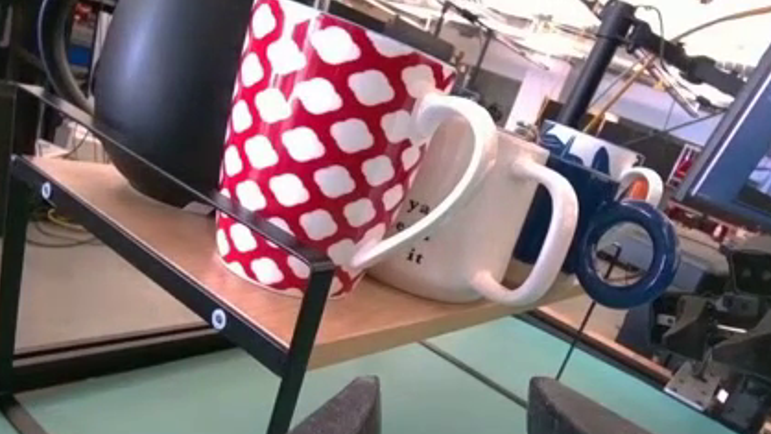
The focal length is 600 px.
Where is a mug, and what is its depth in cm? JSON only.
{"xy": [342, 100], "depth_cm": 20.9}
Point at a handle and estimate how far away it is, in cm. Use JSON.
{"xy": [530, 170], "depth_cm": 27.2}
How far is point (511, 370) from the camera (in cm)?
65.6
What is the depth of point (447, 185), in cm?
27.6
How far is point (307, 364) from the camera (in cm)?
20.4
